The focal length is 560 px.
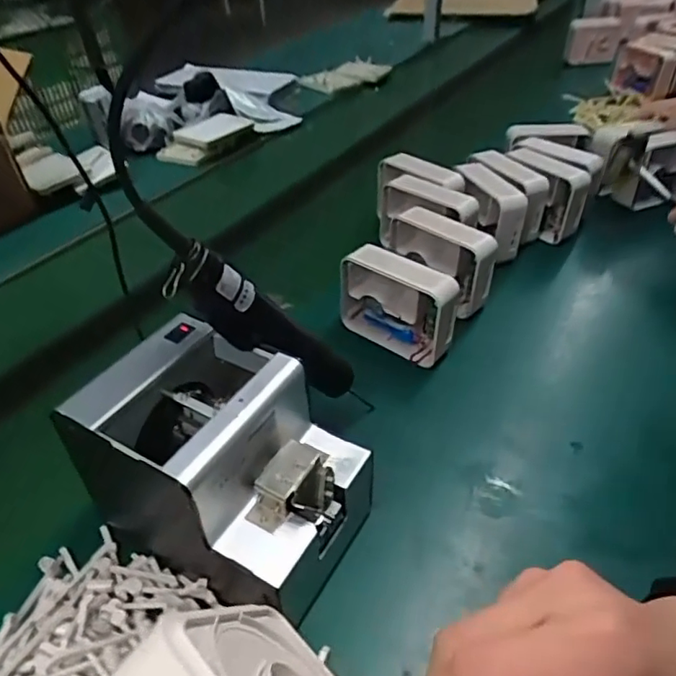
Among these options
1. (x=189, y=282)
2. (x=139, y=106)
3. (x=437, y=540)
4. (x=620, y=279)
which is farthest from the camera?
(x=139, y=106)

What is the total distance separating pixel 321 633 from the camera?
393 mm

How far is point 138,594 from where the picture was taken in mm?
409

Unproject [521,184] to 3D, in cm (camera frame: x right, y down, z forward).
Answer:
(23.7, -19.8, 72.5)

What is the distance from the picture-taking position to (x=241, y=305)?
0.39 meters

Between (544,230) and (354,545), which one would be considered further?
(544,230)

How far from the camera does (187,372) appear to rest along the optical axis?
0.45 meters

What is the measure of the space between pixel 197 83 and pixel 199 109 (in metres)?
0.05

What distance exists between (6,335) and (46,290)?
0.10 meters

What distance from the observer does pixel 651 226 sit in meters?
0.81

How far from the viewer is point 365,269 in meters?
0.59

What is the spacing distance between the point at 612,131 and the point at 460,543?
70.2 centimetres

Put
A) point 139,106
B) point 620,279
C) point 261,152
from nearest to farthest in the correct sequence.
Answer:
point 620,279, point 139,106, point 261,152

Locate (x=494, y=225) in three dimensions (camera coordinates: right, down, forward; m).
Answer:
(0.201, -0.146, 0.723)

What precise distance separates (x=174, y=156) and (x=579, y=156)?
70.3 centimetres

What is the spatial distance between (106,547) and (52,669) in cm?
9.4

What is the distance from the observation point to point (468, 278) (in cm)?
65.2

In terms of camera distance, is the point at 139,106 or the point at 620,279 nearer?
the point at 620,279

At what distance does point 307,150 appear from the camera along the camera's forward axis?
1.30 metres

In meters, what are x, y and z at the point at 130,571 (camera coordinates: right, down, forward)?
(-0.157, 0.176, 0.424)

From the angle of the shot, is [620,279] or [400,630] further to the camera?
[620,279]

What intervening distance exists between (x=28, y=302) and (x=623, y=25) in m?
1.61

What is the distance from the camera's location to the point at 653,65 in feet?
4.01
